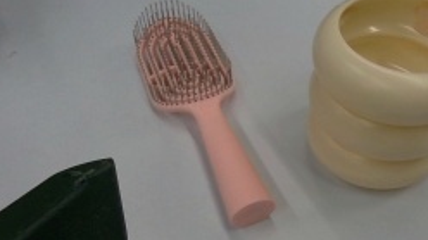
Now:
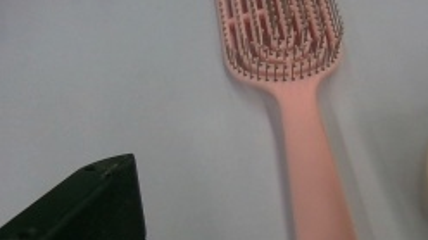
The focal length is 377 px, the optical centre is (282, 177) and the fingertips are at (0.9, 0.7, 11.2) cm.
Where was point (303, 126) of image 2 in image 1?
[215, 127]
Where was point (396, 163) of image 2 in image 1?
[288, 143]
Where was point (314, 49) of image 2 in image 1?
[214, 81]
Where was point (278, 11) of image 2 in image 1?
[185, 64]
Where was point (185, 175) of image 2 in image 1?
[130, 181]
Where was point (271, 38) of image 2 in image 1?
[183, 80]
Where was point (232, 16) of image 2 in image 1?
[152, 73]
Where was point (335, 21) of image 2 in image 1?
[227, 64]
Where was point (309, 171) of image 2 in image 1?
[222, 149]
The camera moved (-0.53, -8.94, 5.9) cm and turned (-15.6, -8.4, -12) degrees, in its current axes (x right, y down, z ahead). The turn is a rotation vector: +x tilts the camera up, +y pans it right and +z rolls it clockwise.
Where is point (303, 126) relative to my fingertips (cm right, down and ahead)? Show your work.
In image 1: (215, 127)
Lens distortion: small
Without the rotation = (215, 127) rotated by (15.6, 8.4, 12) degrees = (292, 10)
Shift in y = 10 − 126 = -116 px
Pixels from centre = 10 − 177 = -167 px
Depth = (focal length × move down − pixels from centre × move ahead) ÷ shift = (377 × (-8.94) − (-167) × 5.9) ÷ (-116) = (-3370.38 − (-985.3)) ÷ (-116) = -2385.08 ÷ (-116) = 20.6 cm
Right of the camera = (x − centre x) × depth ÷ focal length = (303 − 282) × 20.6 ÷ 377 = 1.1 cm
Down from the camera = (y − centre y) × depth ÷ focal length = (126 − 177) × 20.6 ÷ 377 = -2.8 cm
Offset = (right, down, depth) − fingertips = (1.1, -2.8, 20.6) − (0.9, 0.7, 11.2) = (0.2, -3.5, 9.4) cm
If I closed now, would that point be between the fingertips? no
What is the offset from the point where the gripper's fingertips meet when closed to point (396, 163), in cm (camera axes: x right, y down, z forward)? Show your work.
In image 1: (288, 143)
Lens distortion: small
Without the rotation = (288, 143) rotated by (15.6, 8.4, 12) degrees = (365, 42)
Shift in y = 42 − 163 = -121 px
Pixels from centre = 42 − 177 = -135 px
Depth = (focal length × move down − pixels from centre × move ahead) ÷ shift = (377 × (-8.94) − (-135) × 5.9) ÷ (-121) = (-3370.38 − (-796.5)) ÷ (-121) = -2573.88 ÷ (-121) = 21.3 cm
Right of the camera = (x − centre x) × depth ÷ focal length = (396 − 282) × 21.3 ÷ 377 = 6.4 cm
Down from the camera = (y − centre y) × depth ÷ focal length = (163 − 177) × 21.3 ÷ 377 = -0.8 cm
Offset = (right, down, depth) − fingertips = (6.4, -0.8, 21.3) − (0.9, 0.7, 11.2) = (5.5, -1.5, 10.1) cm
If I closed now, would that point be between the fingertips? no
